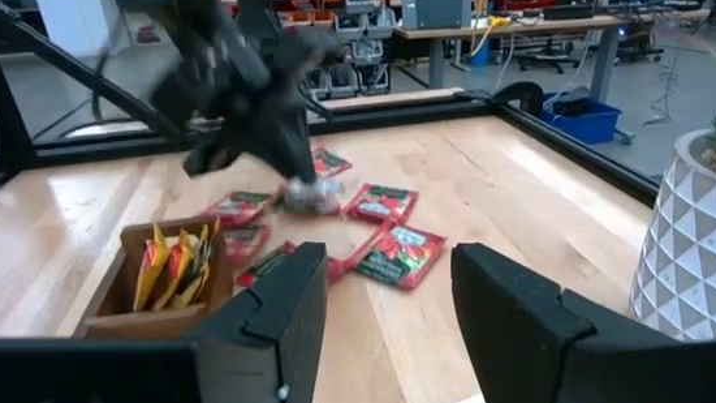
If the robot's other arm moved the red strawberry sachet near (396, 256) into line with this gripper, toward which side of the image would it move it?
left
Tell me the move, in the camera's own directions (left/right, up/down, forward/back), that brings the red tea sachet near (382, 204) to where the red strawberry sachet near (396, 256) is. Use cm. Positive means left and up and forward.
[-0.6, -4.0, -8.4]
